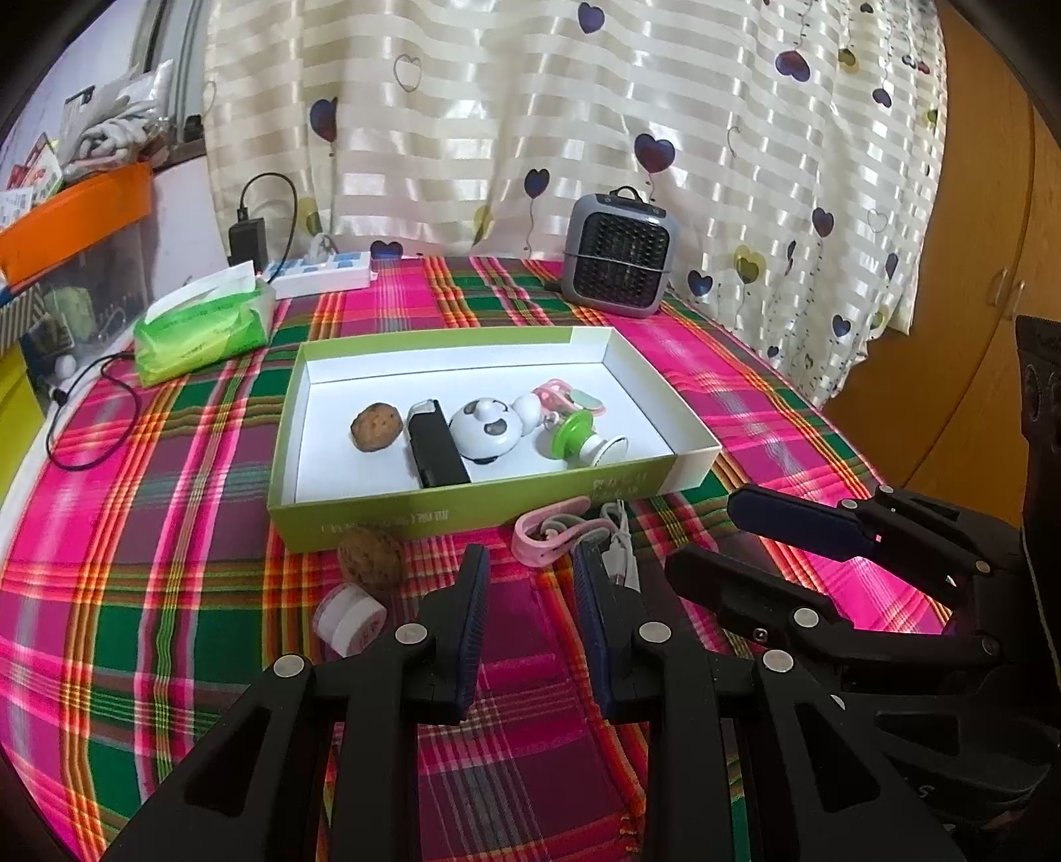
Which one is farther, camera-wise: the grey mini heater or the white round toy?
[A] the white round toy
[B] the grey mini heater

B

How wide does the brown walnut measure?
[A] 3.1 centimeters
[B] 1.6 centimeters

A

